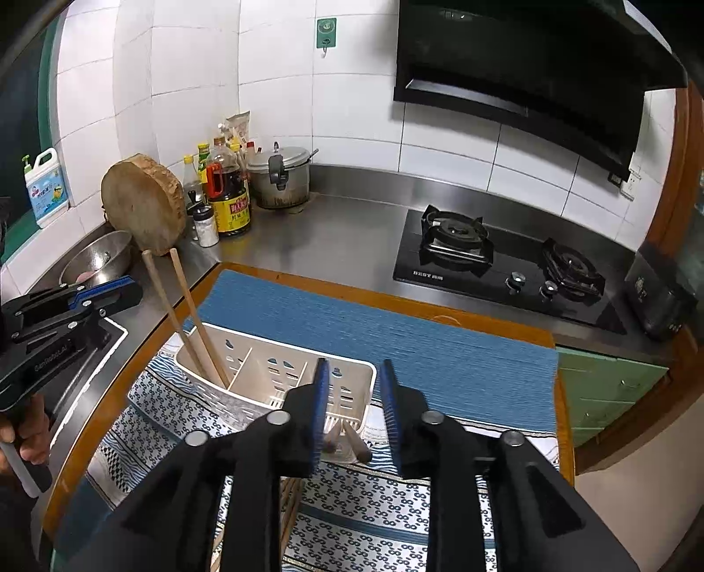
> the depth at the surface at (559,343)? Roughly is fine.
20 inches
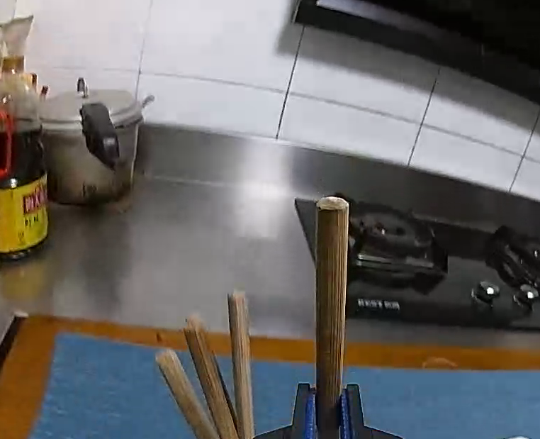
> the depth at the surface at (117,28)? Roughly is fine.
33 inches
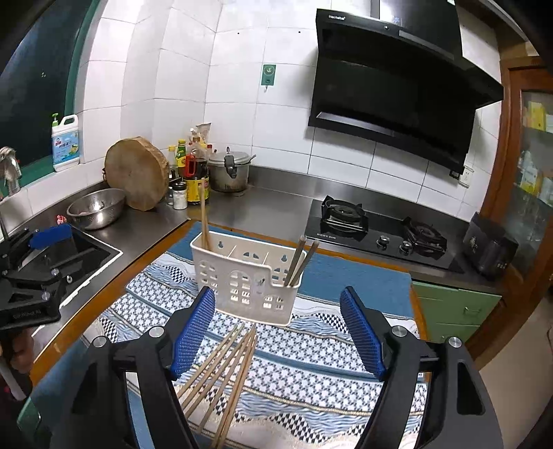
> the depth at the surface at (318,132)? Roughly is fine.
39 inches
